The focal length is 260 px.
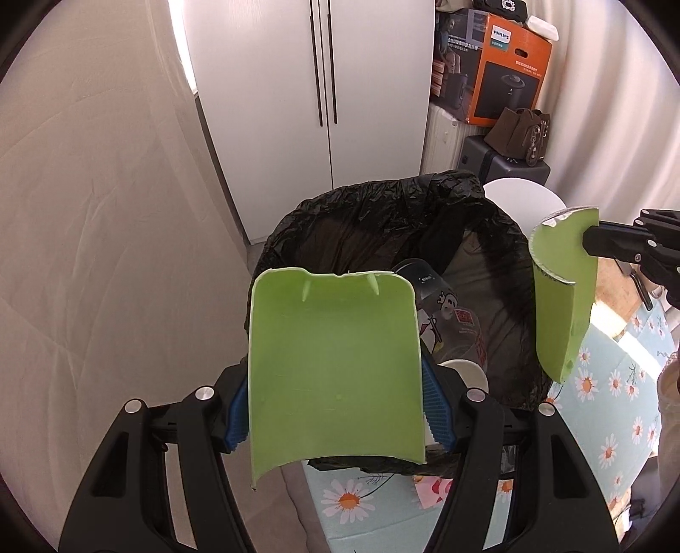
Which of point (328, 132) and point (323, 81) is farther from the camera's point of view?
point (328, 132)

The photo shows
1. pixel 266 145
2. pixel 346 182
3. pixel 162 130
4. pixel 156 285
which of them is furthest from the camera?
pixel 346 182

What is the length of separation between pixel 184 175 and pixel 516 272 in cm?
74.3

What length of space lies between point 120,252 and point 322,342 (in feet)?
1.247

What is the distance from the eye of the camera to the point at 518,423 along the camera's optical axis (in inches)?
2.39

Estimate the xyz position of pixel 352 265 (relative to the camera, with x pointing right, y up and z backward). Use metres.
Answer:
(0.015, 0.013, -0.295)

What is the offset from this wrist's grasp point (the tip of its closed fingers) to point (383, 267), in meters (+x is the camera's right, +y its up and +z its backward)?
(0.054, 0.046, -0.184)

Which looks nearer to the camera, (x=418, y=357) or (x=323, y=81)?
(x=418, y=357)

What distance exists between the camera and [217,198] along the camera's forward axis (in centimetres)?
92.7

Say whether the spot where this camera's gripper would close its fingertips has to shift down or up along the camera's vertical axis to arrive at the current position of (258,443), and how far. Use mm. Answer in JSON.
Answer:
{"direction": "down", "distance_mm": 22}

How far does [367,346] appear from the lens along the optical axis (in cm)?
10.1

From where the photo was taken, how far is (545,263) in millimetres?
93

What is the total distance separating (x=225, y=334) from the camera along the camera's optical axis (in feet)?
2.216

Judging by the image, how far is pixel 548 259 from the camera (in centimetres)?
9.5

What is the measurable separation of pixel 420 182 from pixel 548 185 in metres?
1.188

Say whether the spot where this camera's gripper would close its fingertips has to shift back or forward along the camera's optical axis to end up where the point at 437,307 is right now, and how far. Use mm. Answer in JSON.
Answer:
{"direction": "forward", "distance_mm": 128}

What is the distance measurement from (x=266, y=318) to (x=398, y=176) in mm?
1381

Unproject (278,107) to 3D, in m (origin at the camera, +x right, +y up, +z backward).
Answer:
(-0.242, 0.676, -0.868)

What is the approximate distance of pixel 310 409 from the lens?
8.8 cm

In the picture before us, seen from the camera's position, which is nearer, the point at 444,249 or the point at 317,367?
the point at 317,367

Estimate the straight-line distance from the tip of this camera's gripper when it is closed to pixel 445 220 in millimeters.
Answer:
173

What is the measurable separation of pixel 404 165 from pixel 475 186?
3.887 ft

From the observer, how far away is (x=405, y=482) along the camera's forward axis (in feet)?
0.745

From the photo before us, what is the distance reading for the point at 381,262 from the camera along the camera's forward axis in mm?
309

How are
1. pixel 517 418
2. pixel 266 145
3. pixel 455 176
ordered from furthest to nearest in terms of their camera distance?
pixel 266 145 → pixel 455 176 → pixel 517 418

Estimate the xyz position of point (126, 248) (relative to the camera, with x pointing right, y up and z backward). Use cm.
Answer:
(-33.2, 4.5, -30.6)
